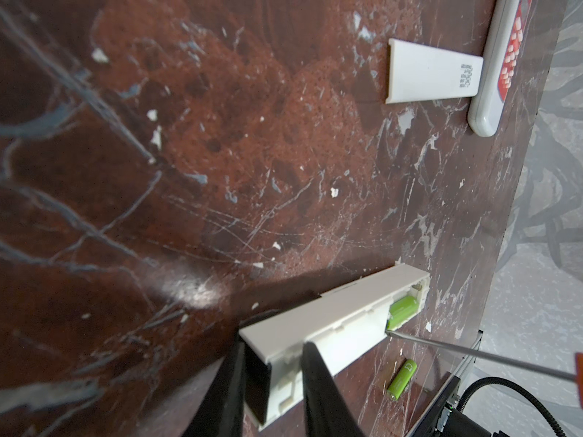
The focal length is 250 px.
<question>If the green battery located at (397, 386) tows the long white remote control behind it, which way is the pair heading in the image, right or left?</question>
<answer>left</answer>
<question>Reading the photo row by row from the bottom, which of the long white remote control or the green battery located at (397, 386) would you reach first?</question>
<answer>the green battery</answer>
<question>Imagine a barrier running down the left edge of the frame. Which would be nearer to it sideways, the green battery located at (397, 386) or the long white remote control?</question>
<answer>the green battery</answer>
